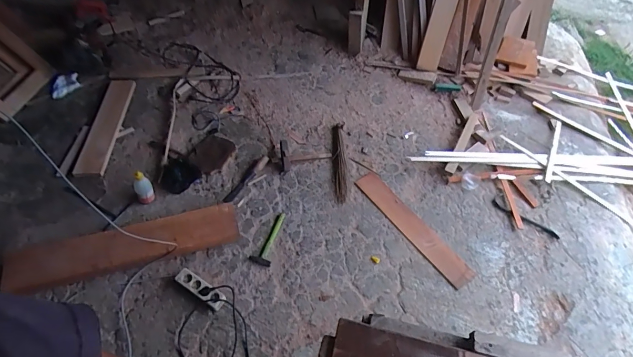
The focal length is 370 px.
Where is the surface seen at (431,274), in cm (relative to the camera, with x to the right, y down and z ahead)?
(45.0, 37.4, 145.2)

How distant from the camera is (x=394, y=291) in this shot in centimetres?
141.1

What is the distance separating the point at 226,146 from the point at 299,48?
841 millimetres

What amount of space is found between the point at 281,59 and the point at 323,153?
2.328 ft

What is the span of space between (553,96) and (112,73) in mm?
2362

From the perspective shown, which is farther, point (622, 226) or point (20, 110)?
point (20, 110)

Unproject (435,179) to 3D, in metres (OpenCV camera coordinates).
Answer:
(0.560, 0.004, 1.751)

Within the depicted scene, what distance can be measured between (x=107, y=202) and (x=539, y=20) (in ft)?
8.067

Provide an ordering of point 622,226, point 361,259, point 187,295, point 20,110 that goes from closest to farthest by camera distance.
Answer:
point 187,295
point 361,259
point 622,226
point 20,110

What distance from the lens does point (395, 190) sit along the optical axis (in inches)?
66.97

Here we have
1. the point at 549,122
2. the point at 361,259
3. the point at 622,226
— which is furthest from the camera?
the point at 549,122

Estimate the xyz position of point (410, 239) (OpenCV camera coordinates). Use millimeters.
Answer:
(393, 253, 1544)

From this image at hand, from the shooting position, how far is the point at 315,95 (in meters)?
2.005

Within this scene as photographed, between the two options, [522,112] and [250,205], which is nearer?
[250,205]

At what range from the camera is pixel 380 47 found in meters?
2.195

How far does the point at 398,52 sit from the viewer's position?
2.174 m

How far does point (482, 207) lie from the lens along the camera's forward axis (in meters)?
1.647

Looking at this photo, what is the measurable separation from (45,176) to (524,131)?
2314 mm

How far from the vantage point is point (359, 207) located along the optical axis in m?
1.626

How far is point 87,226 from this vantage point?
141.8 cm

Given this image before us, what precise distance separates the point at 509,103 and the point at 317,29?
1.160 metres

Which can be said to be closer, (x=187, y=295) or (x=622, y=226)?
(x=187, y=295)

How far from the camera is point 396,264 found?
1.483 meters
